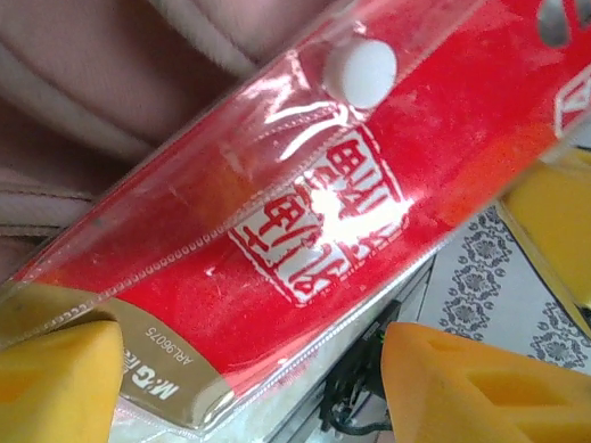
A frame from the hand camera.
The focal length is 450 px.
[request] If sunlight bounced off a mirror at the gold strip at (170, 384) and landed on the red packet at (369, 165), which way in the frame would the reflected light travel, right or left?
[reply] right
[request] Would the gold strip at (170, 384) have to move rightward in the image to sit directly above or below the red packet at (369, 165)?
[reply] yes
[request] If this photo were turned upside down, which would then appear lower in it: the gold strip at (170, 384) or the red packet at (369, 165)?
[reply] the red packet
